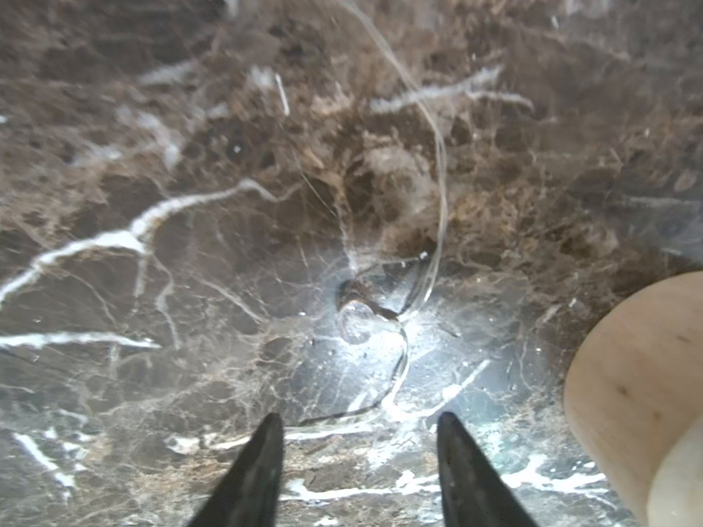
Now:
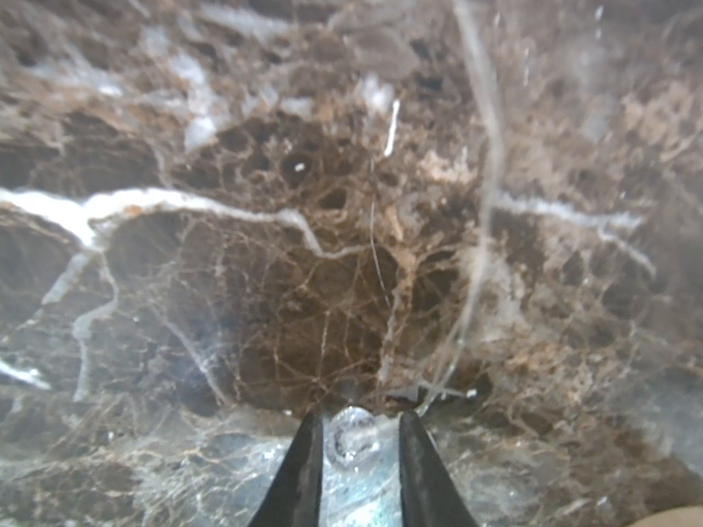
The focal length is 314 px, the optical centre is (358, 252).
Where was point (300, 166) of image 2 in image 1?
[237, 148]
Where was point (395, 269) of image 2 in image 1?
[328, 188]
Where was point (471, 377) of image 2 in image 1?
[418, 243]
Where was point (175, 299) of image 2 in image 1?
[204, 265]
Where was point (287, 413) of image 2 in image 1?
[302, 314]
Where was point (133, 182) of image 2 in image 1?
[150, 204]
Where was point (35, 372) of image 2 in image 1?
[149, 340]
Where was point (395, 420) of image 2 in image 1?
[377, 294]
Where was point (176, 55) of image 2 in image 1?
[138, 116]
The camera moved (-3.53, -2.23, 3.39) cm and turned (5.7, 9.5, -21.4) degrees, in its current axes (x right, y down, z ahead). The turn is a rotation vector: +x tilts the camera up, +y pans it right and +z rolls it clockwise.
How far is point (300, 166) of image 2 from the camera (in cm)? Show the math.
Same point in image 1: (237, 148)
Lens distortion: small
With the camera's turn undone = (237, 148) rotated by (-5.7, -9.5, 21.4) degrees = (223, 128)
Shift in x = 223 − 300 = -77 px
Pixels from centre = 223 − 358 = -135 px
Depth = (focal length × move right − pixels from centre × move ahead) ÷ shift = (314 × (-3.53) − (-135) × 3.39) ÷ (-77) = (-1108.42 − (-457.65)) ÷ (-77) = -650.77 ÷ (-77) = 8.5 cm
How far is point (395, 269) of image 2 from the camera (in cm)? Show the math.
Same point in image 1: (328, 188)
Lens distortion: small
With the camera's turn undone = (328, 188) rotated by (-5.7, -9.5, 21.4) degrees = (296, 202)
Shift in x = 296 − 395 = -99 px
Pixels from centre = 296 − 358 = -62 px
Depth = (focal length × move right − pixels from centre × move ahead) ÷ shift = (314 × (-3.53) − (-62) × 3.39) ÷ (-99) = (-1108.42 − (-210.18)) ÷ (-99) = -898.24 ÷ (-99) = 9.1 cm
